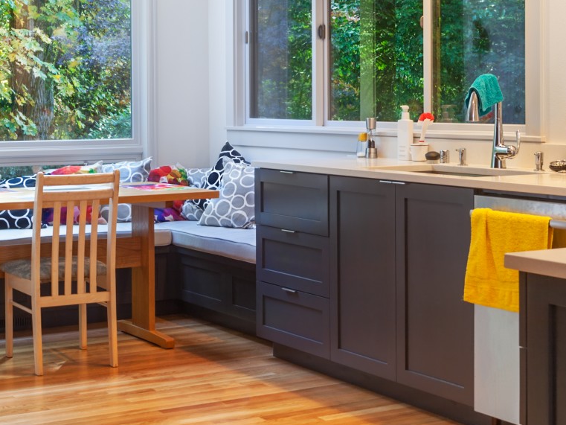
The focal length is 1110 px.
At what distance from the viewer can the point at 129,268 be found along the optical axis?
5.89m

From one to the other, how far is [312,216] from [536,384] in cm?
287

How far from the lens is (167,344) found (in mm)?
5460

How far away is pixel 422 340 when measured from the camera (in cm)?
426

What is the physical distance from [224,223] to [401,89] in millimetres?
1367

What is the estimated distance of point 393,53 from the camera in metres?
5.56

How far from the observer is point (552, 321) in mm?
2036

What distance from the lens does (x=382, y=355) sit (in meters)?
4.50

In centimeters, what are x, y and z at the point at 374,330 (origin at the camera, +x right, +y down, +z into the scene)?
(37, 48, 454)

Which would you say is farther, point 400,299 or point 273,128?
point 273,128

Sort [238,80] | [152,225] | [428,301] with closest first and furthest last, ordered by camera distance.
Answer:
[428,301]
[152,225]
[238,80]

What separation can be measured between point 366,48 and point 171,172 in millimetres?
1261

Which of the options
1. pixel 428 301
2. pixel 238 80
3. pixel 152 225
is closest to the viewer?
pixel 428 301

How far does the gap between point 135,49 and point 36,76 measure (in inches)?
26.2

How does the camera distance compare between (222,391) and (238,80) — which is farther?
(238,80)

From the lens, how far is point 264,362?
5221 millimetres

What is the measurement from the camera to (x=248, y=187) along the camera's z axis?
6293 millimetres

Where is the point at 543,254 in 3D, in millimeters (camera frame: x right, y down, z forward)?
(490, 78, 2086)

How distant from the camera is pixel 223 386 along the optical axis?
4.75m

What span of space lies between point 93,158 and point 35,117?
0.43 metres

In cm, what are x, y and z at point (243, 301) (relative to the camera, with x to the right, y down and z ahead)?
(-20, 46, 580)

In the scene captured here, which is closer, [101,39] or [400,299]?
[400,299]

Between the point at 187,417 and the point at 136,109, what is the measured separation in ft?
10.2
